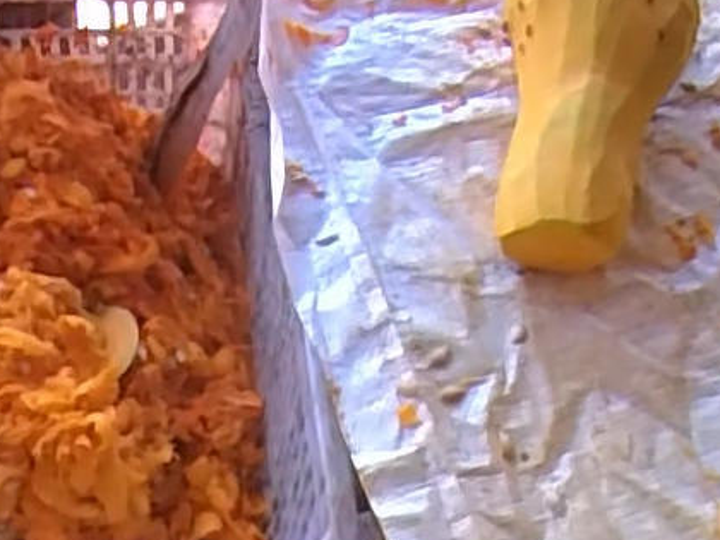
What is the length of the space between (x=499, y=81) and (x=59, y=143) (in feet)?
1.234

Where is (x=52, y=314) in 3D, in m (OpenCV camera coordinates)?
(-0.238, 0.034, 0.822)

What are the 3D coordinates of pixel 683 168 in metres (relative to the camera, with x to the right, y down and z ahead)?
(0.211, -0.068, 0.718)

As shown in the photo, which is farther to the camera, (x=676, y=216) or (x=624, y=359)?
(x=676, y=216)

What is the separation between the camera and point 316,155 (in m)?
0.664

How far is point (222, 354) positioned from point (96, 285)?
0.414ft

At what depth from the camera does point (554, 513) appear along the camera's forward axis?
1.839 feet

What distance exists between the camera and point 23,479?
0.758m

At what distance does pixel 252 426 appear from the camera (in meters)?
0.929

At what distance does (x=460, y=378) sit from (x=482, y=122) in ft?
0.656

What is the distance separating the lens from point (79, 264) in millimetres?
883

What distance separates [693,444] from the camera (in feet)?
1.977

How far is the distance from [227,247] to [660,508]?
1.877 ft

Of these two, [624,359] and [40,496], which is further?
[40,496]

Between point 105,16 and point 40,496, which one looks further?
point 105,16

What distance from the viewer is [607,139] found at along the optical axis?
0.619m

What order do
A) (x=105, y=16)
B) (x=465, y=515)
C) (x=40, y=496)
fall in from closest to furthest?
(x=465, y=515) → (x=40, y=496) → (x=105, y=16)

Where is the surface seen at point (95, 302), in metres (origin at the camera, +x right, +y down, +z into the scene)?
(-0.223, 0.027, 0.895)

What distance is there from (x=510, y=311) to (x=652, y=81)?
0.540 feet

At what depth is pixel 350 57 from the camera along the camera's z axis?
737mm

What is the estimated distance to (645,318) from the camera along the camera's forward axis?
643 millimetres

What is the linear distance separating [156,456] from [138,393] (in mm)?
52

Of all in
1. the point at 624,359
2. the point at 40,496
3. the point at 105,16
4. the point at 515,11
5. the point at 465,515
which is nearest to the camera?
the point at 465,515
